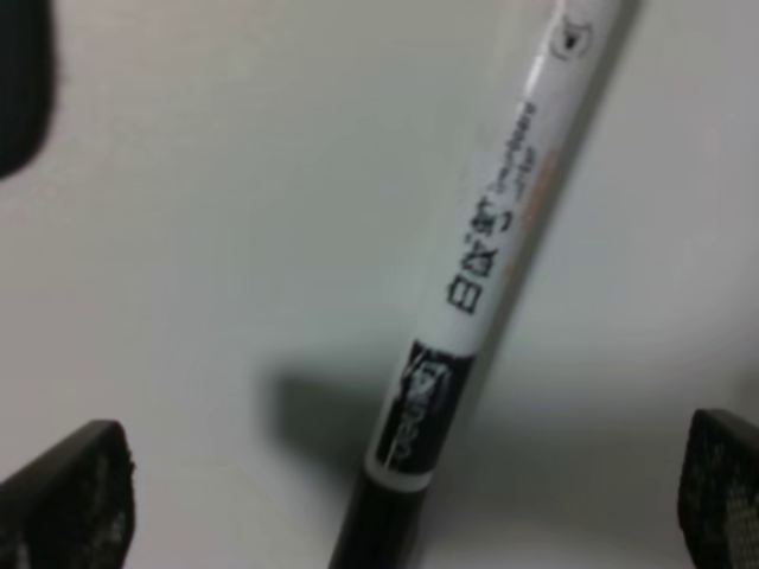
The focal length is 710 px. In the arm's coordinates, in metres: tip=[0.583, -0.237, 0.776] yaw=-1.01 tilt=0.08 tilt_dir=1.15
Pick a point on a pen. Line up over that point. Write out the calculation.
Pen: at (512, 168)
Spot straight below the gripper: (405, 407)
Gap right in the picture ≈ 0.018 m
Gap up in the picture ≈ 0.048 m
Picture right, in the arm's axes = (cos(yaw), sin(yaw)) = (cos(-1.01), sin(-1.01)) = (0.532, -0.847)
Picture up, in the arm's axes = (-sin(yaw), cos(yaw)) = (0.847, 0.532)
Move = gap right × picture right + gap up × picture up = 0.018 × (0.532, -0.847) + 0.048 × (0.847, 0.532) = (0.050, 0.010) m
New position = tip + move = (0.583, -0.237) + (0.050, 0.010) = (0.633, -0.227) m
Distance to move = √(0.050² + 0.010²) = 0.051 m
Lined up before moving (within 0.02 m)? 0.051 ≥ 0.02, so no
